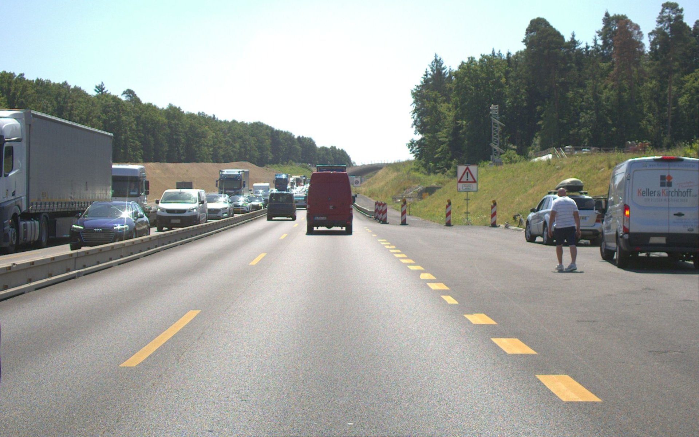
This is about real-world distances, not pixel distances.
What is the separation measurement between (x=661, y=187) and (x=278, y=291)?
35.6 feet

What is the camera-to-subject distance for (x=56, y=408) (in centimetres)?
929

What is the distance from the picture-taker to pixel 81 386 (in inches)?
406

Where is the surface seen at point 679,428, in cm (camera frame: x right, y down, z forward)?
(228, 146, 856)

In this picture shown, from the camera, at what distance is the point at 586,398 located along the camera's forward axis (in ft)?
32.3

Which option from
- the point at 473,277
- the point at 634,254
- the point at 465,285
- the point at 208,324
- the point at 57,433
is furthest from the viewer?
the point at 634,254

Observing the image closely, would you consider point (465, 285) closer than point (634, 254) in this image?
Yes

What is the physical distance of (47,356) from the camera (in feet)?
40.4

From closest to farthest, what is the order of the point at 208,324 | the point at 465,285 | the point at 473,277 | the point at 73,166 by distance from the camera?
the point at 208,324 → the point at 465,285 → the point at 473,277 → the point at 73,166

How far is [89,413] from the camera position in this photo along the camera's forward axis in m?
8.85

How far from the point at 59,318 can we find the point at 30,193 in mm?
18988

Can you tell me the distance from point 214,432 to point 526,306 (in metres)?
10.5

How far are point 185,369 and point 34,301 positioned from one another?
302 inches

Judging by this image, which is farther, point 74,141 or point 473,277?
point 74,141

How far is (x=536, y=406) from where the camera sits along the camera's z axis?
9.36 m

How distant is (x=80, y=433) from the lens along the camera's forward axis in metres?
8.17

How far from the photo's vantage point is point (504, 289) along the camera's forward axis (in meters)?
21.4

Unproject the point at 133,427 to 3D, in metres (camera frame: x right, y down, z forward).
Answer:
(-1.48, 1.47, 8.64)

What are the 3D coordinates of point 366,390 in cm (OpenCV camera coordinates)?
(15, 142, 1013)

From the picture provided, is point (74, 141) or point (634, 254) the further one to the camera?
point (74, 141)

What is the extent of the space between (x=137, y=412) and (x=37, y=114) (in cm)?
2775

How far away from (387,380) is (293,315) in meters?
5.91

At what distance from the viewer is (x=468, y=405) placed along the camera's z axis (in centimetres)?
949
